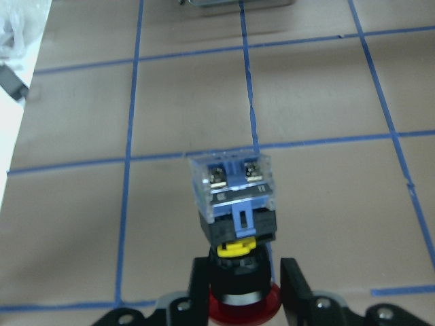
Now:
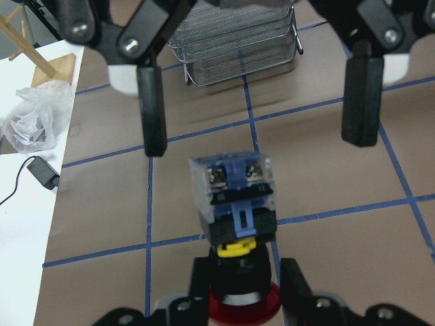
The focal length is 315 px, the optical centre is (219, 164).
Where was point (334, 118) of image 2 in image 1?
[328, 54]
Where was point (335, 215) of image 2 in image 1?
[320, 144]
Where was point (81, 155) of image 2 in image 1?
[56, 64]
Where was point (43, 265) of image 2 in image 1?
[9, 174]
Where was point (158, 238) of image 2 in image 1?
[139, 153]
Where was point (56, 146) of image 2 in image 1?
[25, 55]
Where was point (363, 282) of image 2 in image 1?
[341, 204]
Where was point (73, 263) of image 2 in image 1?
[42, 172]
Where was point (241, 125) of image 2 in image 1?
[234, 51]
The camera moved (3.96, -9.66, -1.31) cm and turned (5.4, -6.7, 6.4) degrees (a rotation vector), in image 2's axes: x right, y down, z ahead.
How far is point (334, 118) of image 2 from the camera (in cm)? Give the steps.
Match in image 1: (328, 54)
Lens distortion: small
Without the rotation = (328, 54) rotated by (-5.4, 6.7, -6.4) degrees = (355, 69)
Parallax in y = 69 − 118 = -49 px
Pixels from centre = 69 − 164 = -95 px
Depth = (focal length × move down − pixels from centre × move ahead) ÷ parallax = (315 × (-9.66) − (-95) × (-1.31)) ÷ (-49) = (-3042.9 − 124.45) ÷ (-49) = -3167.35 ÷ (-49) = 64.6 cm
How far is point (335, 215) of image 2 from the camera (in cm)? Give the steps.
Match in image 1: (320, 144)
Lens distortion: small
Without the rotation = (320, 144) rotated by (-5.4, 6.7, -6.4) degrees = (361, 160)
Parallax in y = 160 − 215 = -55 px
Pixels from centre = 160 − 164 = -4 px
Depth = (focal length × move down − pixels from centre × move ahead) ÷ parallax = (315 × (-9.66) − (-4) × (-1.31)) ÷ (-55) = (-3042.9 − 5.24) ÷ (-55) = -3048.14 ÷ (-55) = 55.4 cm
